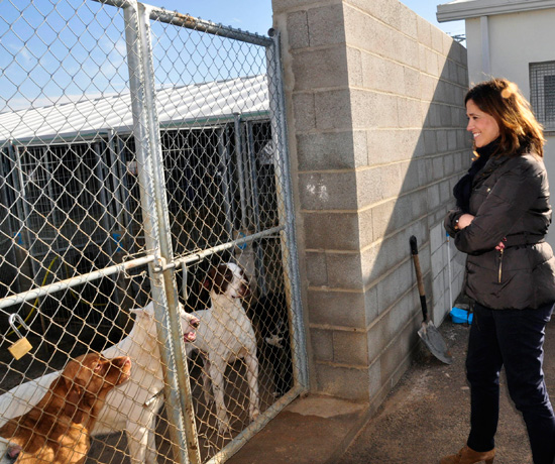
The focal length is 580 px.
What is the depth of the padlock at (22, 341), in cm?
198.8
